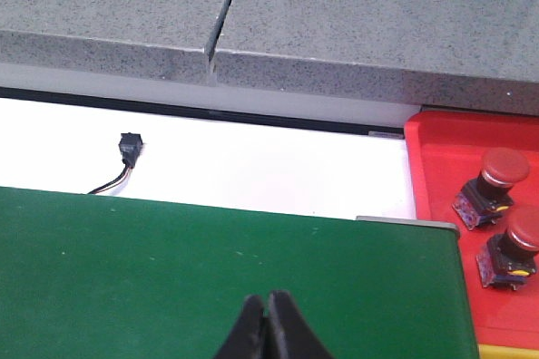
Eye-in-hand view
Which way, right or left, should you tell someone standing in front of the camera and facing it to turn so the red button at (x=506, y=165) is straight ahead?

Left

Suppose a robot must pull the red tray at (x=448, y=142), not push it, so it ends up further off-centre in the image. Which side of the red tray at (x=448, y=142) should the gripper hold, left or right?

Right

